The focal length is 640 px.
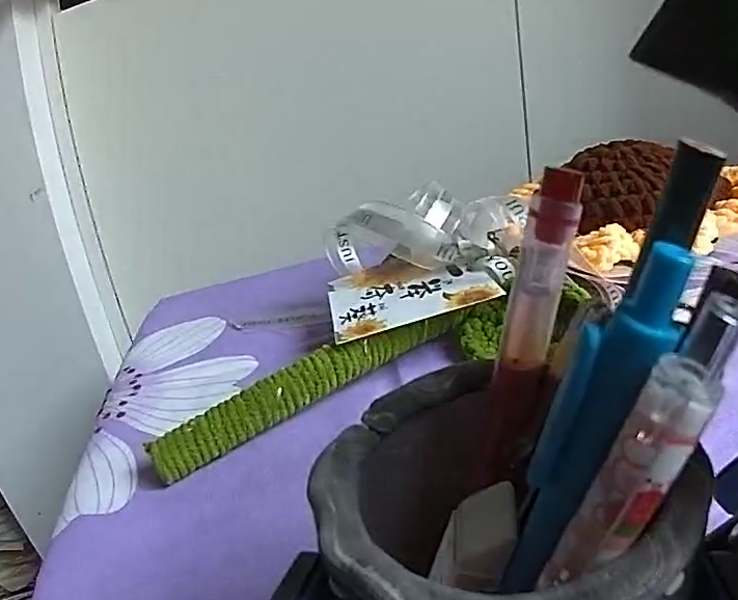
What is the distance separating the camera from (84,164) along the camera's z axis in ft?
2.19

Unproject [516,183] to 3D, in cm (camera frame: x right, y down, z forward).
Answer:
(17.2, -14.3, 74.5)

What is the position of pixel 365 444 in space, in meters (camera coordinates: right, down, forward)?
(-0.001, 0.025, 0.107)

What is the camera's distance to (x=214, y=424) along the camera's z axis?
0.29 metres

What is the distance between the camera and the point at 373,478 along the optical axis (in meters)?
0.11

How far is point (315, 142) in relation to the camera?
0.70 meters

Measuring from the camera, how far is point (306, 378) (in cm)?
31.1

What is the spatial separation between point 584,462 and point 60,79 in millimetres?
725

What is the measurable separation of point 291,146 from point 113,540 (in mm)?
521

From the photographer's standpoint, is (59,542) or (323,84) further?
(323,84)

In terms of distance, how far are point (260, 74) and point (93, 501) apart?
0.51 m

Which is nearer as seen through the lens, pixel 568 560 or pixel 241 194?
pixel 568 560

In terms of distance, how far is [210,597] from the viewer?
21.3 cm

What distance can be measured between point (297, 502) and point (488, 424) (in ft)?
0.53

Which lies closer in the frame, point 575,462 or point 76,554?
point 575,462

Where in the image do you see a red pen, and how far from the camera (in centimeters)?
(536, 303), 10.9 centimeters

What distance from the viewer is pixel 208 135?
68.0 centimetres

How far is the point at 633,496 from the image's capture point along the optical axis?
0.07m

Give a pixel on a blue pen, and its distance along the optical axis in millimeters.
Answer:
(623, 367), 73 millimeters
